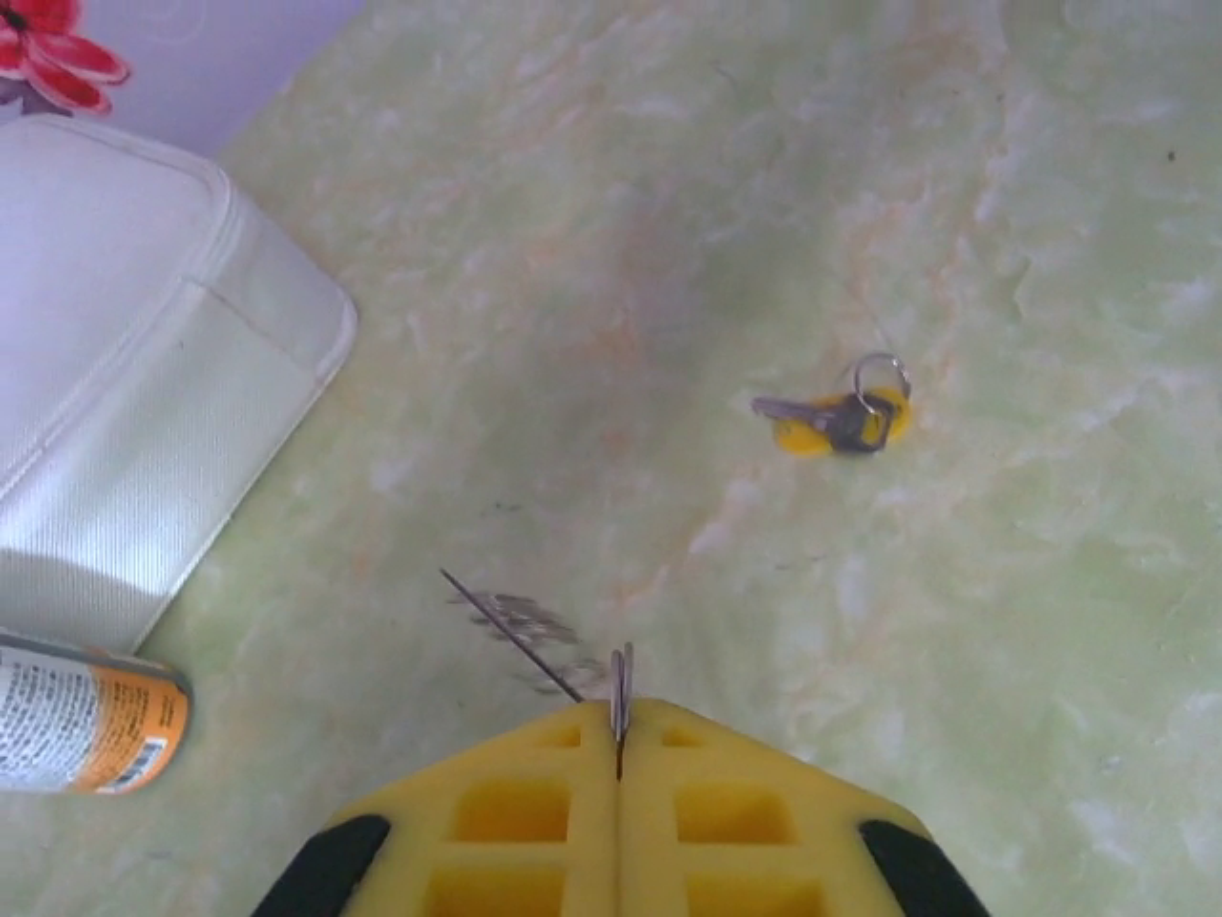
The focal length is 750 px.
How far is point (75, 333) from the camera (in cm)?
30.2
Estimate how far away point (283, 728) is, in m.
0.298
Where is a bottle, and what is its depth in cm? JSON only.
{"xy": [96, 721], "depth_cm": 27.2}
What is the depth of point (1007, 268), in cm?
28.7
